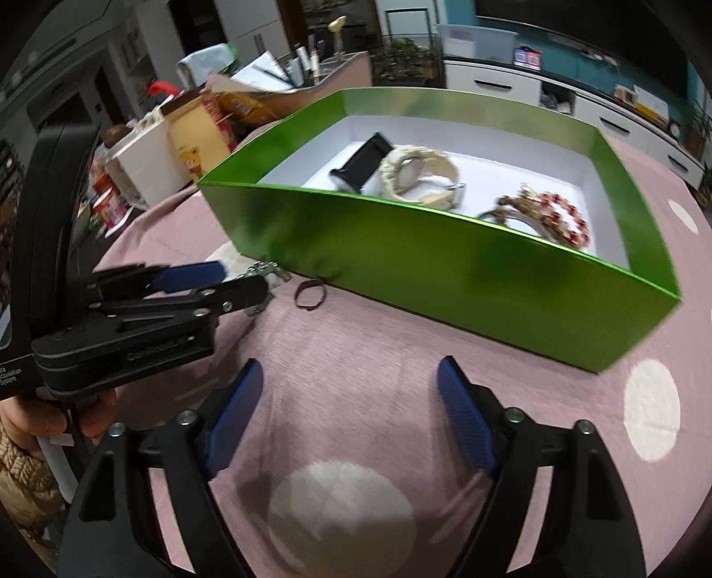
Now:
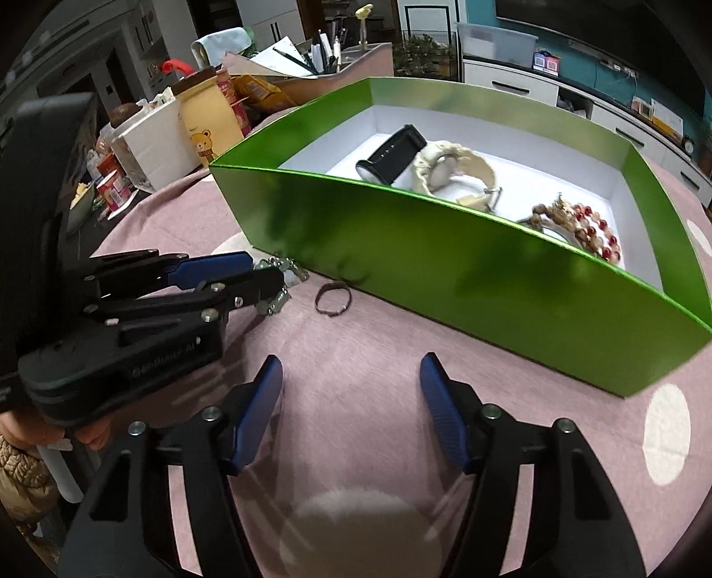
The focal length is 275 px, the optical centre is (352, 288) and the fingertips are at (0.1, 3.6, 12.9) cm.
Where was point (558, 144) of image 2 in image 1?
[527, 138]
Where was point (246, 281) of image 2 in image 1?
[234, 288]
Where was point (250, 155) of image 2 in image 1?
[235, 171]
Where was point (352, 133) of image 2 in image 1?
[329, 143]
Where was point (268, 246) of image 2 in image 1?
[253, 253]
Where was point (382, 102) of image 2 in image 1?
[355, 112]
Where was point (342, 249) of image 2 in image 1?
[318, 251]
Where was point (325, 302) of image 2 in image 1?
[303, 298]
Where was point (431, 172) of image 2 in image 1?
[398, 174]
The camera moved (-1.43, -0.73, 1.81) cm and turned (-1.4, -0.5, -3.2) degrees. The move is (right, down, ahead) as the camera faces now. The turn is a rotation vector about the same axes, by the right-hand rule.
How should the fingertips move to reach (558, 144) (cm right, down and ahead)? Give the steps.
Match in image 1: (527, 138)
Lens distortion: too large to triangulate
Depth ≈ 17.2 cm
Right of the camera ≈ 19.0 cm
Down from the camera ≈ -13.3 cm
From the fingertips = (right, down, depth) - fingertips = (19.0, -13.3, 17.2) - (0.1, 3.6, 12.9) = (18.9, -16.9, 4.3) cm
If I closed now, would that point be between the fingertips? no
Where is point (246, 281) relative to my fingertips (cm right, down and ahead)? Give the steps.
Match in image 1: (234, 288)
Lens distortion: small
With the camera's turn undone = (234, 288) rotated by (1.4, 0.5, 3.2) degrees = (237, 275)
Disparity in x = 237 - 246 = -9 px, too small to triangulate
Depth ≈ 13.3 cm
Right of the camera ≈ -5.4 cm
Down from the camera ≈ -0.4 cm
From the fingertips = (right, down, depth) - fingertips = (-5.4, -0.4, 13.3) - (0.1, 3.6, 12.9) = (-5.5, -4.0, 0.4) cm
If I closed now, would that point be between the fingertips? no
